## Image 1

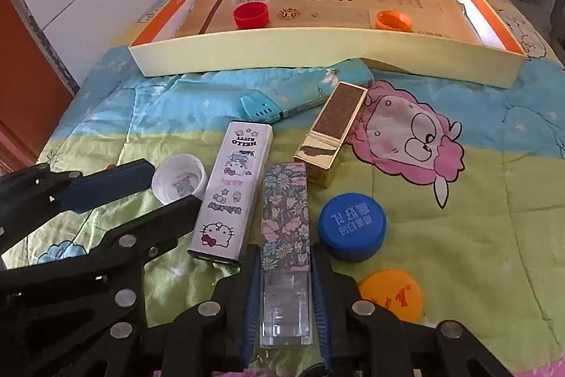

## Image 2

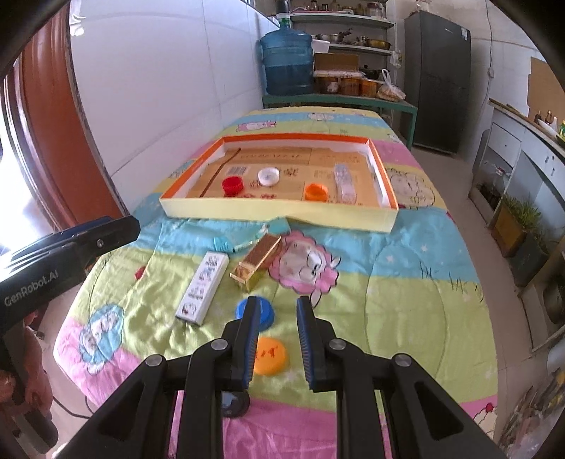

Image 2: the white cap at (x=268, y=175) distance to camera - 0.309 meters
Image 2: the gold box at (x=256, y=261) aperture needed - 0.024 meters
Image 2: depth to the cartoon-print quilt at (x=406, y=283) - 0.184 meters
